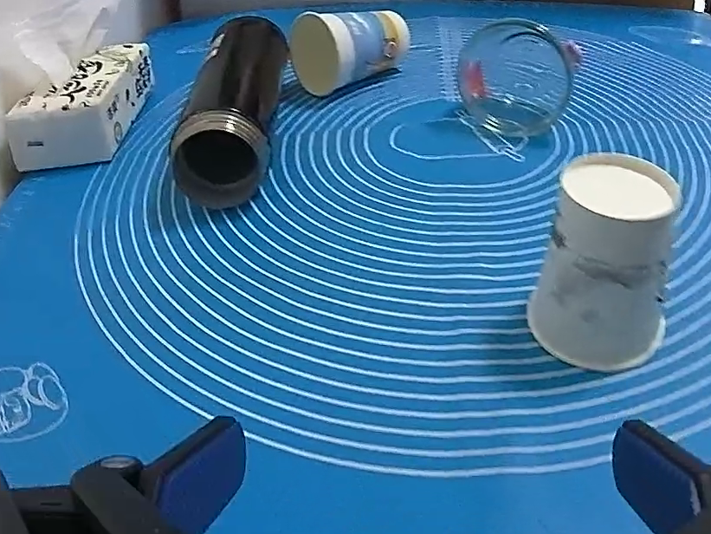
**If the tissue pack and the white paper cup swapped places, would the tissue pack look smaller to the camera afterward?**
no

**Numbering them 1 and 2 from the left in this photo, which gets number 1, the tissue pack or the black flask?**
the tissue pack

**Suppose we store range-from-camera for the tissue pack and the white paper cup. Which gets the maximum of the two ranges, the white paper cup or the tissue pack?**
the tissue pack

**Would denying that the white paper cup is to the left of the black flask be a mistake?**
no

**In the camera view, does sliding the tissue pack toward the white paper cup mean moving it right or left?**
right

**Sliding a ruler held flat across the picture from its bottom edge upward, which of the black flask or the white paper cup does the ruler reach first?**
the white paper cup

